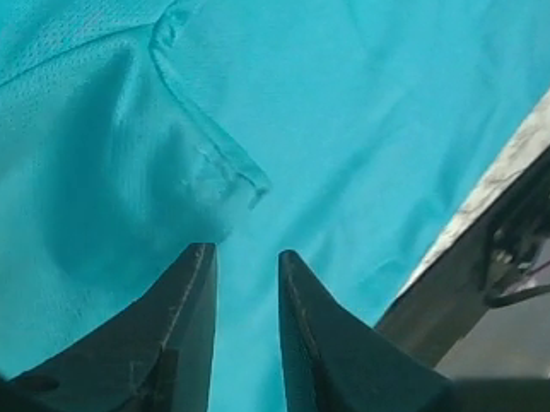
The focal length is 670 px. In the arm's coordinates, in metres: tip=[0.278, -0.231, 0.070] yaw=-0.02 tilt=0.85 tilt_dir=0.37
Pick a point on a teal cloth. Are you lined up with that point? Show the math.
Teal cloth: pixel (62, 24)
Spot straight below the gripper: (88, 164)
Gap right in the image ≈ -0.001 m
Gap up in the image ≈ 0.039 m
Image right, in the arm's axes = (cos(yaw), sin(yaw)) = (cos(-0.02), sin(-0.02)) = (1.000, -0.020)
Image up, in the arm's axes = (-sin(yaw), cos(yaw)) = (0.020, 1.000)
Move = gap right × image right + gap up × image up = -0.001 × (1.000, -0.020) + 0.039 × (0.020, 1.000) = (0.000, 0.039) m
Goal = tip + move = (0.278, -0.231) + (0.000, 0.039) = (0.278, -0.192) m
Distance to move = √(0.000² + 0.039²) = 0.039 m
Lined up (within 0.02 m)? 0.039 ≥ 0.02, so no
